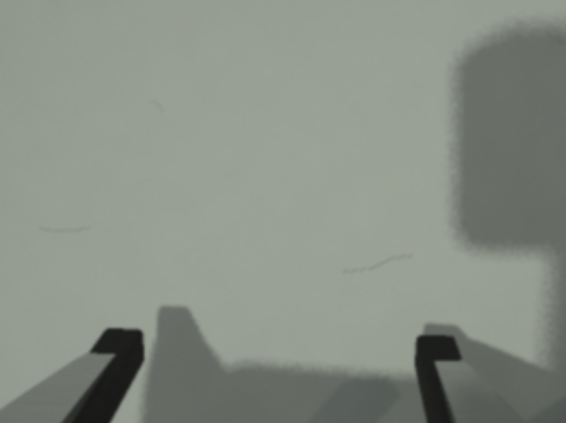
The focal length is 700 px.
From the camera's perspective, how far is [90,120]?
18.1 centimetres

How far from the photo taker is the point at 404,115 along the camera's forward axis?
0.16 m

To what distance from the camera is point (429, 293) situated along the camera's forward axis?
15.1 centimetres

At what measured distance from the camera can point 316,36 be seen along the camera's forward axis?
0.17m

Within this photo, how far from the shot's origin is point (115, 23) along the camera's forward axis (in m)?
0.18

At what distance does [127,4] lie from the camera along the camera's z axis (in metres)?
0.18

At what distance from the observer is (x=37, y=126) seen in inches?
7.30

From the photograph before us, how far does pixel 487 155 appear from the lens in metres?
0.15

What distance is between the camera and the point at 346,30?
6.43 inches
